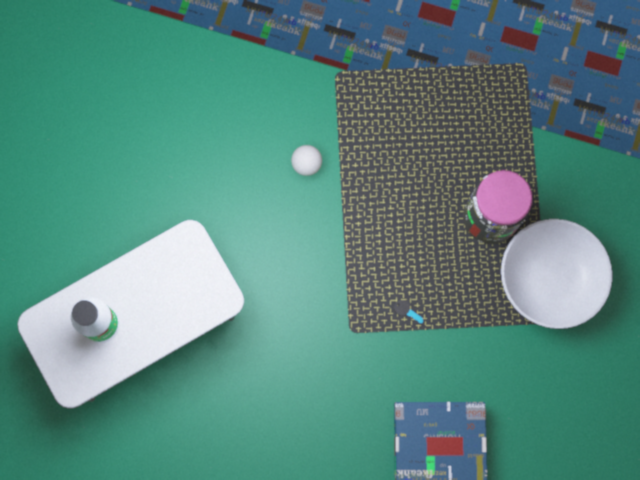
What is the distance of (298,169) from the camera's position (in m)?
1.587

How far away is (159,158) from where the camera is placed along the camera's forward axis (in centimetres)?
162.1

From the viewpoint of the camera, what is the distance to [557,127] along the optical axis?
7.746 feet

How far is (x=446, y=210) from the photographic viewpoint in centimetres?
160.7

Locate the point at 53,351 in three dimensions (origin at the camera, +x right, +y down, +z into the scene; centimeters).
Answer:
(-34.4, 14.4, 146.9)

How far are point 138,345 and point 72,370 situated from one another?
0.294 feet

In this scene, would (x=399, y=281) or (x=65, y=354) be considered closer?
(x=65, y=354)

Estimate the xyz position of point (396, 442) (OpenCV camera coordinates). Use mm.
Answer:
(102, 269, 1513)

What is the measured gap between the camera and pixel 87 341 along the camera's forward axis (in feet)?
4.828

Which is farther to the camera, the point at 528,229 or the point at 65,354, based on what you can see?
the point at 528,229

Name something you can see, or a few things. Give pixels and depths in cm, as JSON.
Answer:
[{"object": "bottle", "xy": [95, 320], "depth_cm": 136.7}, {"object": "bowl", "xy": [556, 273], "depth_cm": 158.6}]

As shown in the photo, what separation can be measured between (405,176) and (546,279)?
244mm

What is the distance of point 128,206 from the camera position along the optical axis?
1.606 m

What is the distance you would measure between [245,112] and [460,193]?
328 mm

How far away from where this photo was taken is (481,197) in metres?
1.478

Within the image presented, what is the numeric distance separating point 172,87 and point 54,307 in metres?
0.372

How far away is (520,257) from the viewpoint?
5.196ft
